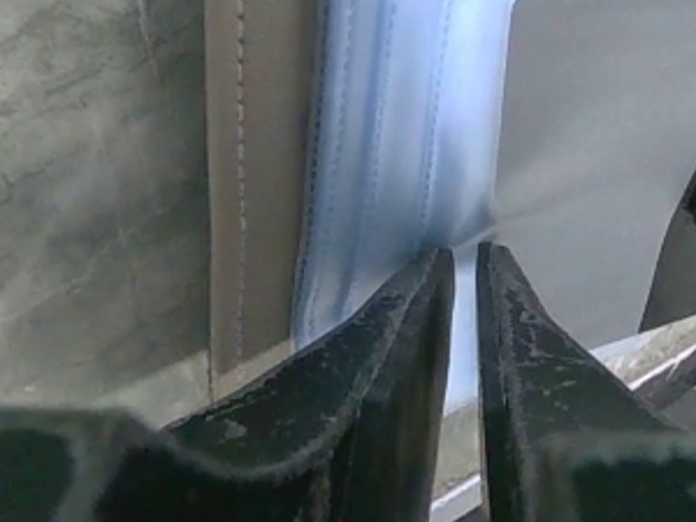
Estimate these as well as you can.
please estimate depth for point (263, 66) approximately 0.115 metres
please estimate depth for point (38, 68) approximately 0.108 metres
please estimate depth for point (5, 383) approximately 0.133 metres
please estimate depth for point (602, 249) approximately 0.154 metres
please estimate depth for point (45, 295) approximately 0.127 metres
